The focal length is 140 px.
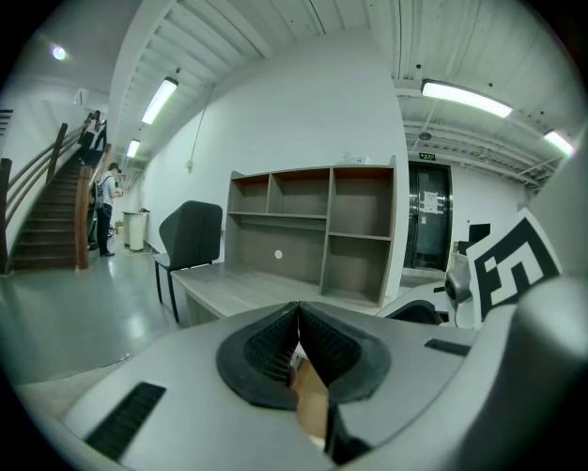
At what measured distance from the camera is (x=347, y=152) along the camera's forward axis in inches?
22.25

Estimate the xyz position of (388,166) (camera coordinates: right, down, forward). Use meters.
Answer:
(0.362, -0.262, 0.452)

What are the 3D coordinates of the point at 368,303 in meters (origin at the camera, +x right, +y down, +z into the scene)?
(0.307, 0.281, 0.515)

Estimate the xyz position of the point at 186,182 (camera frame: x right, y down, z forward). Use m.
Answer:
(-1.242, -0.604, 1.349)

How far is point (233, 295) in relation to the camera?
507 millimetres

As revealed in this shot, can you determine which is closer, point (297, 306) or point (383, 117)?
point (297, 306)

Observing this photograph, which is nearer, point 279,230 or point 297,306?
point 297,306

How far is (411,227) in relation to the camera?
254.8 cm

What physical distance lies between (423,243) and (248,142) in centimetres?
360.5

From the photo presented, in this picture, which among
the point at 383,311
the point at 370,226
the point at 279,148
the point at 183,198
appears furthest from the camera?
the point at 183,198

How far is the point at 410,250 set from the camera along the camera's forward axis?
2.58 m

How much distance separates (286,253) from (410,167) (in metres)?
3.51

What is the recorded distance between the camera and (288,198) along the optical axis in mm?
775

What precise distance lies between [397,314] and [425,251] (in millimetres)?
3591

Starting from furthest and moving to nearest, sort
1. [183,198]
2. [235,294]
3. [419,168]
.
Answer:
[419,168] > [183,198] > [235,294]

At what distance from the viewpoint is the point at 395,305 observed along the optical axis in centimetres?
14.0

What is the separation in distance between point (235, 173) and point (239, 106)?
0.79 metres

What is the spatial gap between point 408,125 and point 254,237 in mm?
2702

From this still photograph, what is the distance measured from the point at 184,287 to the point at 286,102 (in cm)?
124.3

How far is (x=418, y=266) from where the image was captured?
2.51m

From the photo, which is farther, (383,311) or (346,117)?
(346,117)

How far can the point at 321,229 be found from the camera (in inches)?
27.26

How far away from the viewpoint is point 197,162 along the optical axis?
1.24 metres
